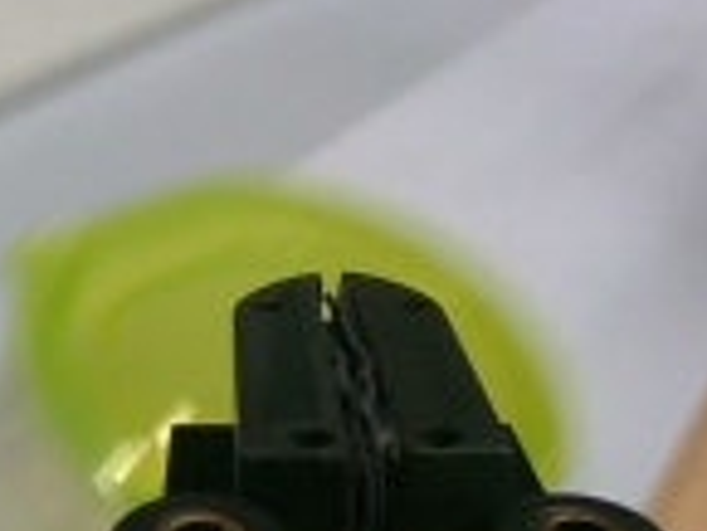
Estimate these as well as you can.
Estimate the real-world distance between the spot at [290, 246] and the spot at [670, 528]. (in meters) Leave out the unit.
0.148
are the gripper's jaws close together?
Yes, the two jaws are nearly touching, with just a narrow gap between them.
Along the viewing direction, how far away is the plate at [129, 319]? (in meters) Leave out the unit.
0.203
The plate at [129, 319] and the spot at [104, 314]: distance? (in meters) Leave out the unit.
0.005
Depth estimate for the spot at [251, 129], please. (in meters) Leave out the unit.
0.375
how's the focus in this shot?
The background is blurry, while the gripper is somewhat sharper.
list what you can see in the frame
A black gripper, a yellow-green bowl-like dish, a whitish surface, and a bit of something tan at the right edge.
